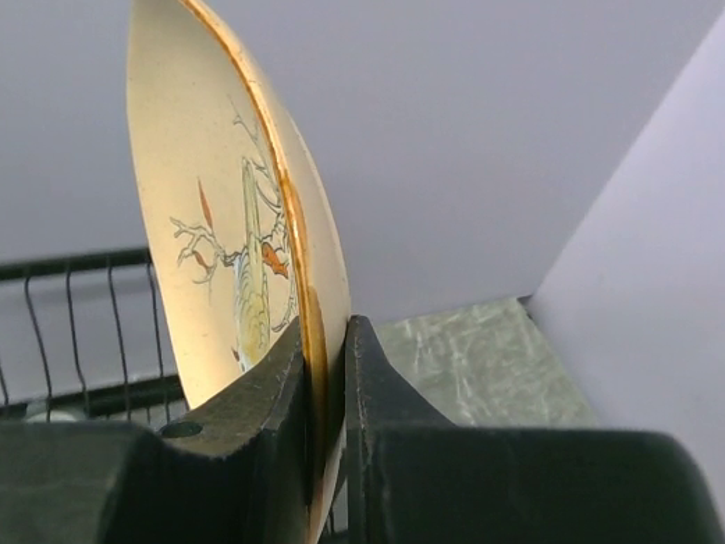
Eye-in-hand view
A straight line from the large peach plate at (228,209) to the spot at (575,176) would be 46.9 cm long.
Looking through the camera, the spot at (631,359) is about 60.8 cm away.
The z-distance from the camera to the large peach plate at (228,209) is 19.2 cm.
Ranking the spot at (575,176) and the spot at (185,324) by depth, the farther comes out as the spot at (575,176).
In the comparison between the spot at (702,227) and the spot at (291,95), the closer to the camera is the spot at (291,95).
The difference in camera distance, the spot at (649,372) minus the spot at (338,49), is 22.4 cm.
